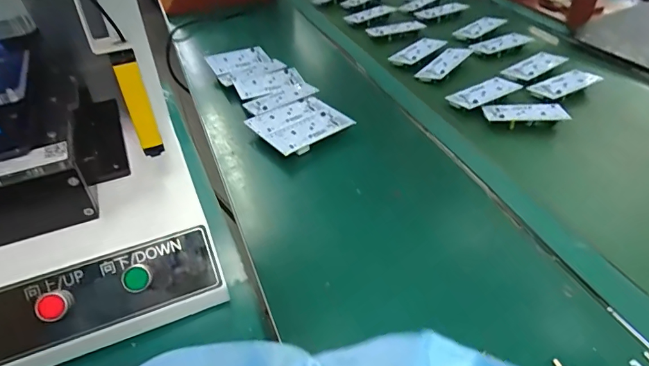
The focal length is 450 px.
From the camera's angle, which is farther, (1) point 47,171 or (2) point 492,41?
(2) point 492,41

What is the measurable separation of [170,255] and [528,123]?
528 mm

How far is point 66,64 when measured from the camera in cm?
48.7

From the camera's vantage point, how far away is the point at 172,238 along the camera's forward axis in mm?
483

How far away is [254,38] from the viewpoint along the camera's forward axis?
3.918ft

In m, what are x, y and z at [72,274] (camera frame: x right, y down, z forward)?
(-0.252, 0.091, 0.450)

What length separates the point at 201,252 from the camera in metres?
0.494

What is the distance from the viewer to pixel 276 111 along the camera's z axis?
2.276 feet

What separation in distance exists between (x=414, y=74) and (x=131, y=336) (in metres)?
0.615

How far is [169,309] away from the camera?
1.586 feet

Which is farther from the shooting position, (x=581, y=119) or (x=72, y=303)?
(x=581, y=119)

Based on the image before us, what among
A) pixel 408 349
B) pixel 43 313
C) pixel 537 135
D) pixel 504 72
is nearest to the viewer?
pixel 408 349

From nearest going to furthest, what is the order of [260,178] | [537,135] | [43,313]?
1. [43,313]
2. [260,178]
3. [537,135]

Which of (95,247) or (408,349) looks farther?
(95,247)

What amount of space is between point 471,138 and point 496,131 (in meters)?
0.042

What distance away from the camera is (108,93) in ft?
1.917

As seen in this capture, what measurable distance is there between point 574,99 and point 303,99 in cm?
42.7

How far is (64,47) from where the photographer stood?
1.407 feet

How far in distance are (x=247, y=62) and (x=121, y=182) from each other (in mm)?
352

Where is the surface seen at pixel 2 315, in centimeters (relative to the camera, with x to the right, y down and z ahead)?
(-31.1, 12.8, 43.5)

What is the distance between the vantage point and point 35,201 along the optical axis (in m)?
0.450

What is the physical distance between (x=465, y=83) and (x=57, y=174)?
2.001ft

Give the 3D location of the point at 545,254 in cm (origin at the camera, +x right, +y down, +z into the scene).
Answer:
(23.6, 7.6, 48.1)
